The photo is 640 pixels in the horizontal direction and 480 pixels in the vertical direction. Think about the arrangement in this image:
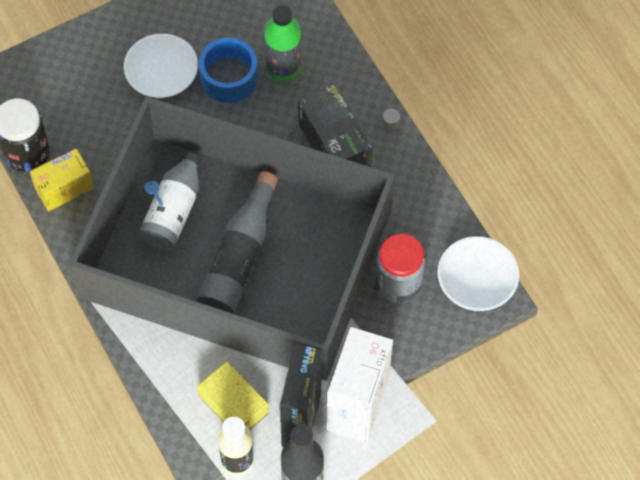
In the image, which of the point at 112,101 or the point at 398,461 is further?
the point at 398,461

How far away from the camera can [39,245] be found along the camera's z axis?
3.459 metres

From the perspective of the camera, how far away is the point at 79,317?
339.6 centimetres

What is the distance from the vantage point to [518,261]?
3.449 meters

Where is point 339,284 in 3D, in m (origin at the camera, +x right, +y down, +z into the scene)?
(0.030, 0.068, 2.749)

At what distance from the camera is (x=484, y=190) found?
3.514m

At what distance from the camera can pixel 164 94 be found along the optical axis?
113.28 inches

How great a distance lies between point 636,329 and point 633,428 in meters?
0.197

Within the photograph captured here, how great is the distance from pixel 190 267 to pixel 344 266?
0.235 m

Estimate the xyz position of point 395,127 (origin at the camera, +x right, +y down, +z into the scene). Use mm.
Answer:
(120, -178, 2866)

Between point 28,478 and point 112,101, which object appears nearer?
point 112,101

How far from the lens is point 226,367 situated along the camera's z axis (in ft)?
8.699

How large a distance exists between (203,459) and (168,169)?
479 mm

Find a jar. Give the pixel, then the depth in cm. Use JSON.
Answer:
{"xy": [400, 268], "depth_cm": 264.5}

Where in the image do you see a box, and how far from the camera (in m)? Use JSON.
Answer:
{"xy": [301, 390], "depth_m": 2.485}

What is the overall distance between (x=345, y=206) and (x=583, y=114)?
0.940 m

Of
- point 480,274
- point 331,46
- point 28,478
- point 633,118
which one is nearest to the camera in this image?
point 480,274

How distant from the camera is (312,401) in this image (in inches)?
99.60

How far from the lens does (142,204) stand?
280.5cm
